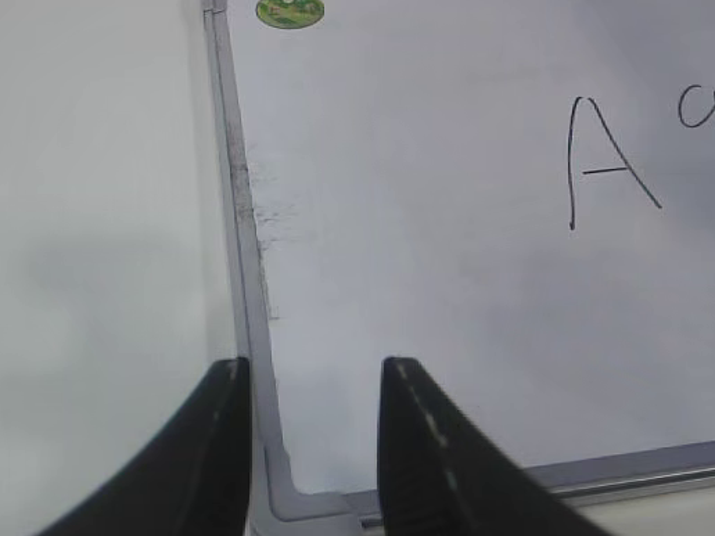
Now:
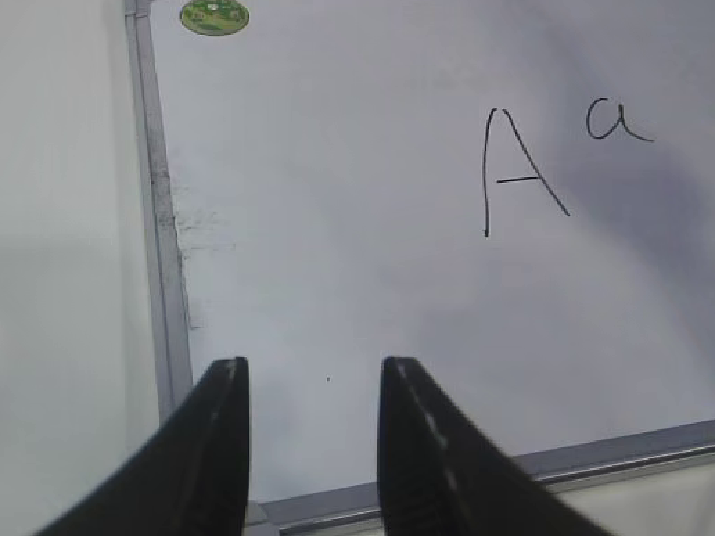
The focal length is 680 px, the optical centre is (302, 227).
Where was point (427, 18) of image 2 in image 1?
[507, 5]
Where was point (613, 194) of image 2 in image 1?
[708, 186]
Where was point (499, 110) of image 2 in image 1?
[584, 98]
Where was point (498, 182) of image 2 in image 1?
[584, 173]
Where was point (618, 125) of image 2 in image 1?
[713, 113]
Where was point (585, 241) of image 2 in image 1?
[678, 236]
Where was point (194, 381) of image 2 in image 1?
[274, 371]
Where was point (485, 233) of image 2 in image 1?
[571, 227]
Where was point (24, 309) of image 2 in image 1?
[112, 298]
